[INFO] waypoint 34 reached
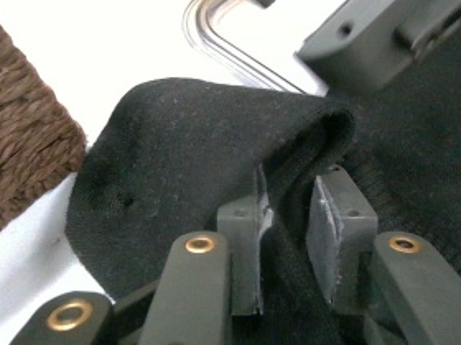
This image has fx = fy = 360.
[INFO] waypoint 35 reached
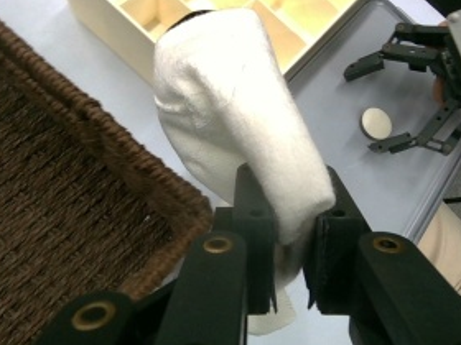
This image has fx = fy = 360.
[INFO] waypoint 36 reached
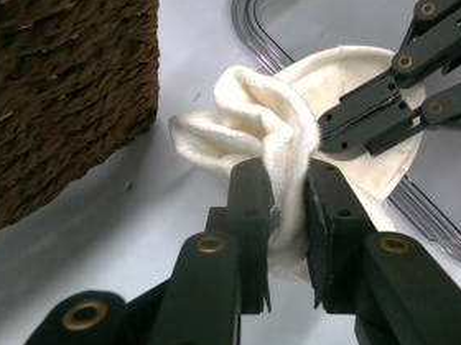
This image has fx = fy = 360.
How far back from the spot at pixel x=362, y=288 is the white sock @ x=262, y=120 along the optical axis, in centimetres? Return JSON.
{"result_cm": 3.3}
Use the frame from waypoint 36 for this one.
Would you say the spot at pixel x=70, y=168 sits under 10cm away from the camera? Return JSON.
{"result": false}
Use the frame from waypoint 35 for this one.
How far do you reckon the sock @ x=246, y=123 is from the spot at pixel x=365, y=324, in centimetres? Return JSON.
{"result_cm": 5.0}
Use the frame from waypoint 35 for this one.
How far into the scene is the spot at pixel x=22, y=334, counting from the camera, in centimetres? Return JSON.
{"result_cm": 24.2}
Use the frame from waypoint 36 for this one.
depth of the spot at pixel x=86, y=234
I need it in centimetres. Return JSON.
{"result_cm": 14.7}
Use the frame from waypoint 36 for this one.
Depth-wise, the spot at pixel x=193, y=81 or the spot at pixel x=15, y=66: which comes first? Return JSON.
{"result": "spot at pixel x=15, y=66"}
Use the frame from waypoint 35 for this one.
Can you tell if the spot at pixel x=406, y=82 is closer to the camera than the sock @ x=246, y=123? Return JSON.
{"result": false}
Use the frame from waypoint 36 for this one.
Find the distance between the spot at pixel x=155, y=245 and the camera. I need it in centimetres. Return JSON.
{"result_cm": 15.1}
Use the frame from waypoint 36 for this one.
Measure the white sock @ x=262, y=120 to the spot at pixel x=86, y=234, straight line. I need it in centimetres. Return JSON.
{"result_cm": 9.1}
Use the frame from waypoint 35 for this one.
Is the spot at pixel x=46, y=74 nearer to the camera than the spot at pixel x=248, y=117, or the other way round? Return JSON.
{"result": "spot at pixel x=248, y=117"}
